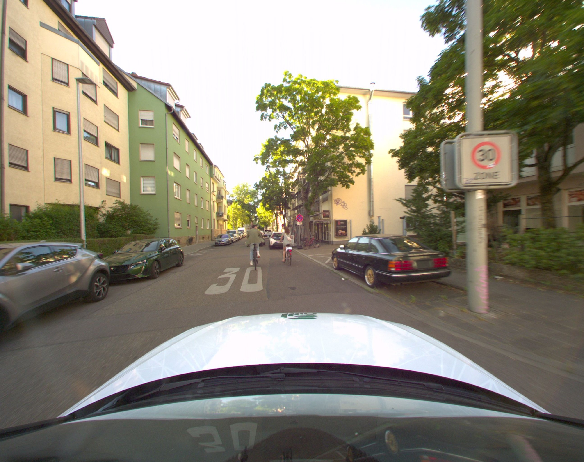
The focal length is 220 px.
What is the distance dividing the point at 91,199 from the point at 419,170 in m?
18.0

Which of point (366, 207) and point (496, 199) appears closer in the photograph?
point (496, 199)

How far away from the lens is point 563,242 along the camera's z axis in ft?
16.0

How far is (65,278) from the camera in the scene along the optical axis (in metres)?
4.41

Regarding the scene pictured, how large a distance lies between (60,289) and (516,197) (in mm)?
20127

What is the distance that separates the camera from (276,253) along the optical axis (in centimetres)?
1527

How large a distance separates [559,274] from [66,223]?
58.7 feet

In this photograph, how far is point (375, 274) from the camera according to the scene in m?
5.65

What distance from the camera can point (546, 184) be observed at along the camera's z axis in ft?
24.3

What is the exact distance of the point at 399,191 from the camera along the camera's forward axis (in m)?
21.5

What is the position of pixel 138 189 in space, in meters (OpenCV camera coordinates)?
(-13.95, -3.54, 19.34)

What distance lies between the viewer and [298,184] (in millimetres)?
19361

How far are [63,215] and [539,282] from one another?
17.8 metres

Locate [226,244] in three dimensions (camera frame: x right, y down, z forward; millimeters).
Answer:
(-8634, 1824, 27048)

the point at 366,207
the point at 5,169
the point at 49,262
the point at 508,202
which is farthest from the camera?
the point at 366,207

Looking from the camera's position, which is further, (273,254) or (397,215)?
(397,215)

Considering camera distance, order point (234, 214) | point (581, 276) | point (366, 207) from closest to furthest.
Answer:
point (581, 276)
point (366, 207)
point (234, 214)

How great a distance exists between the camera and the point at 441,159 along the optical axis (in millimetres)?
4176

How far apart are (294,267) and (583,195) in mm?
14359

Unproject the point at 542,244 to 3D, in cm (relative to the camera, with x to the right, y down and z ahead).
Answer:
(583, 34, 517)

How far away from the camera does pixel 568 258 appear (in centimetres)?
477

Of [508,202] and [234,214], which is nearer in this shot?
[508,202]

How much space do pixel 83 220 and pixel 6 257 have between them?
28.0 ft
